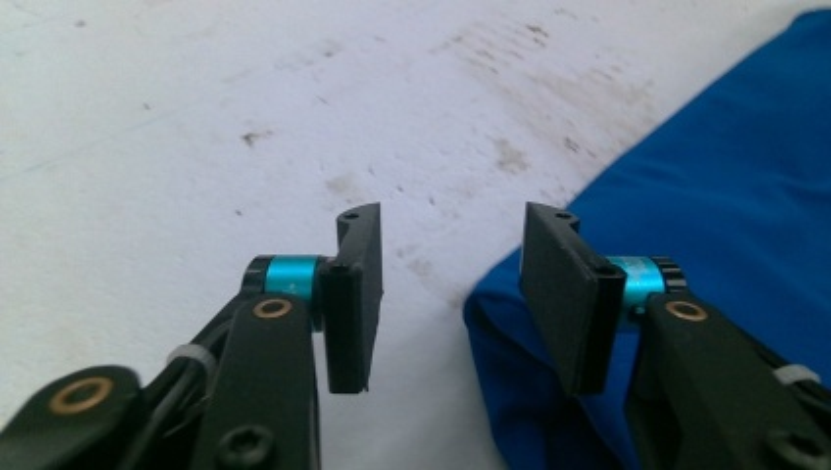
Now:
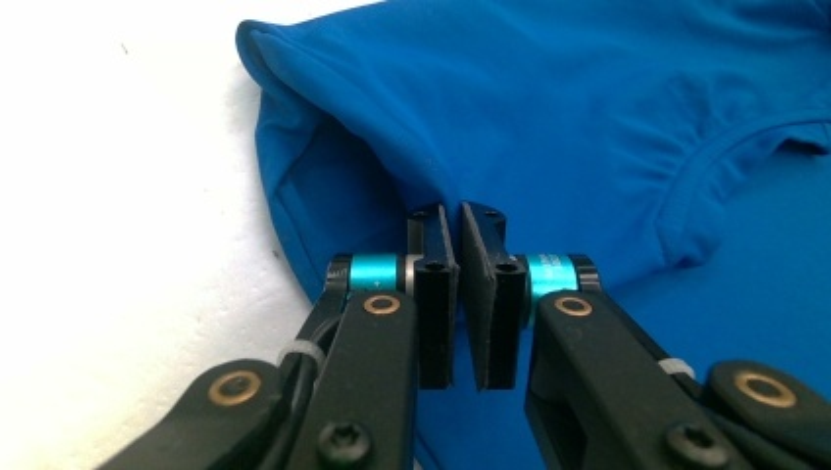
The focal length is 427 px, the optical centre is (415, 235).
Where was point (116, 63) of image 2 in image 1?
[140, 116]
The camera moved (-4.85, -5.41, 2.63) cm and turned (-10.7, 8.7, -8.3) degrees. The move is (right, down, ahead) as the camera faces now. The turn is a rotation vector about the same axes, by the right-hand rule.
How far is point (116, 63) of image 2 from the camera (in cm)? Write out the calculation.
In image 1: (140, 116)
Lens distortion: small
With the camera's turn undone = (140, 116) rotated by (10.7, -8.7, 8.3) degrees = (38, -52)
Shift in y = -52 - 63 = -115 px
Pixels from centre = -52 - 235 = -287 px
Depth = (focal length * move down - pixels from centre * move ahead) / shift = (427 * (-5.41) - (-287) * 2.63) / (-115) = (-2310.07 - (-754.81)) / (-115) = -1555.26 / (-115) = 13.5 cm
